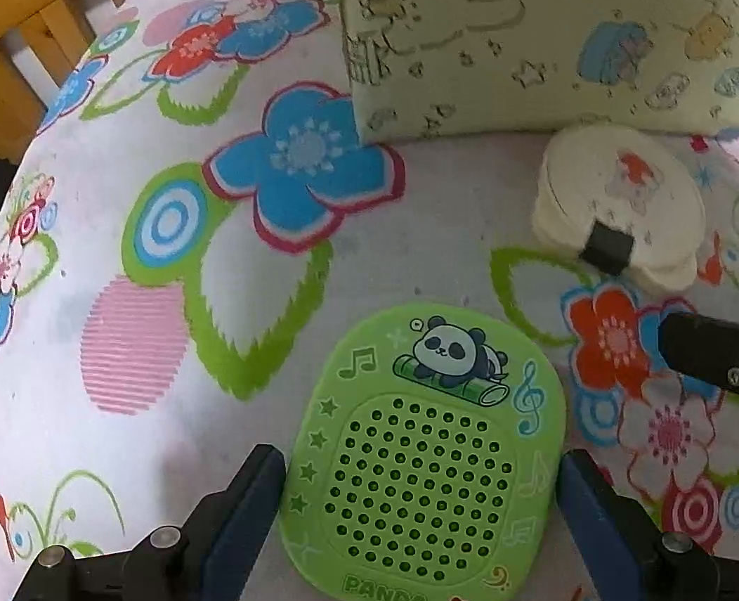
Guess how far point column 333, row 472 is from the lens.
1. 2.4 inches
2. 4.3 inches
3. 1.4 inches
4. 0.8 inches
2
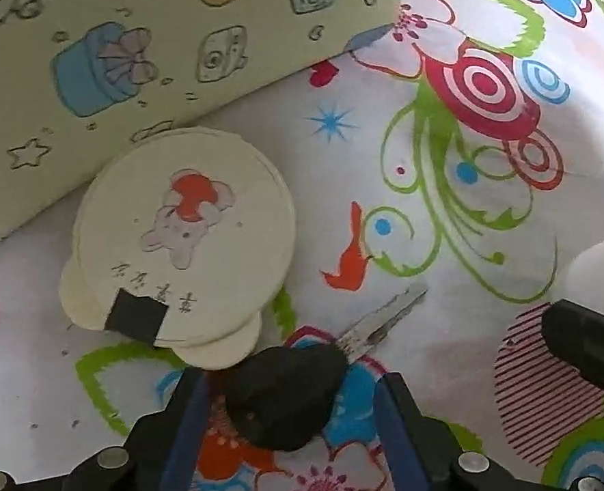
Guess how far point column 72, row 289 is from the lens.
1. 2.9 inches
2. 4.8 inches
2
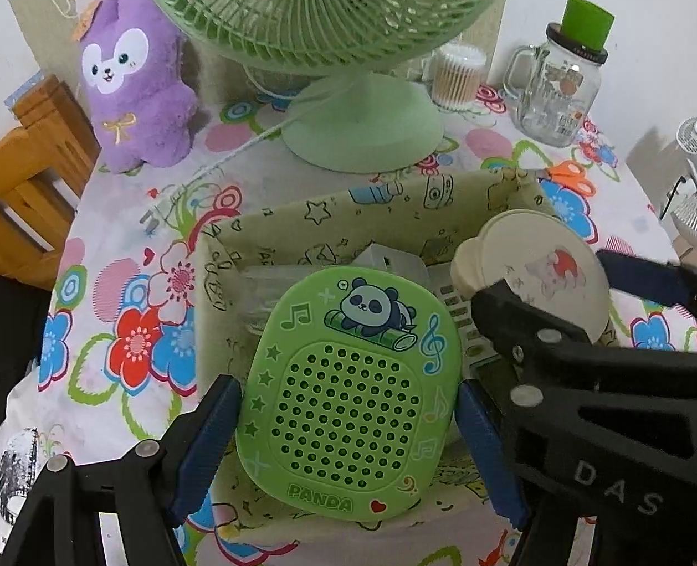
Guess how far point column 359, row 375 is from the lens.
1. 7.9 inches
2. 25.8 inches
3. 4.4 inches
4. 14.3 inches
3
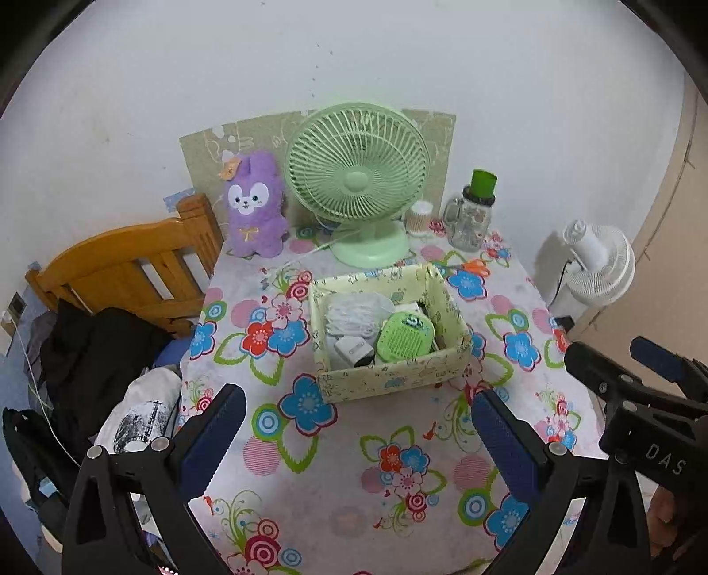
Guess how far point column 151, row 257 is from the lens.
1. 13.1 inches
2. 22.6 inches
2
